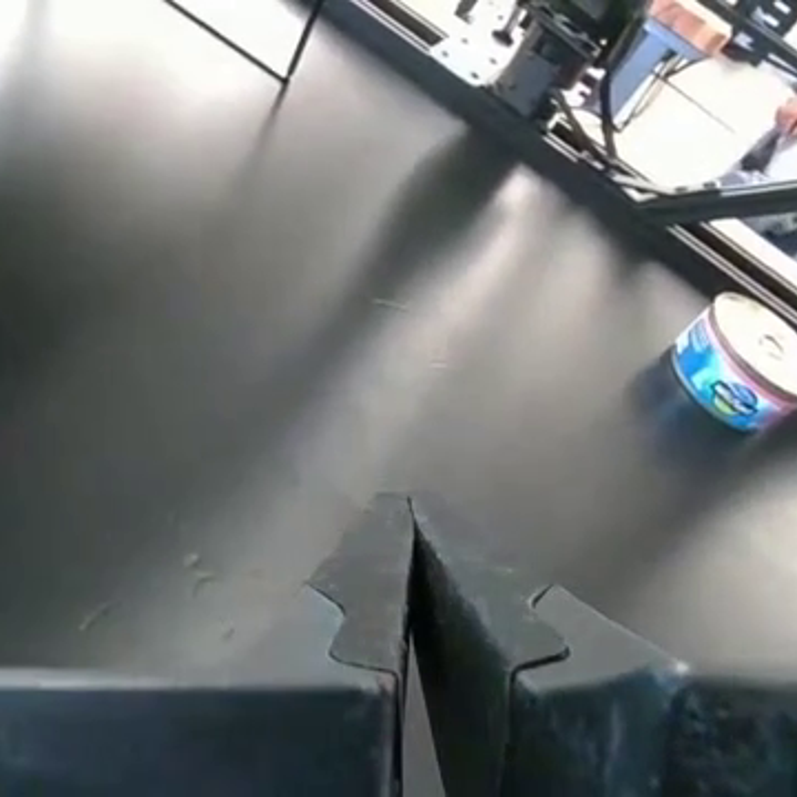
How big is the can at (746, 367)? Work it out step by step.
Physical span ≈ 7.9 cm
Endpoints: (697, 318), (791, 412)
Span in pixels = √((791 - 697)² + (412 - 318)²) = 133 px
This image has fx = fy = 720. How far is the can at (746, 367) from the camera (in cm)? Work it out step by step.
Depth = focal length · physical span / span in pixels = 720 · 7.9 / 133 = 42.8 cm
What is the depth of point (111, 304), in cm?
30.3
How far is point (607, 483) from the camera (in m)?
0.368
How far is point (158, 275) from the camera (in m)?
0.324
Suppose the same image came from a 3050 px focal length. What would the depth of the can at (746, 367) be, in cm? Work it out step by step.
Depth = focal length · physical span / span in pixels = 3050 · 7.9 / 133 = 181.2 cm
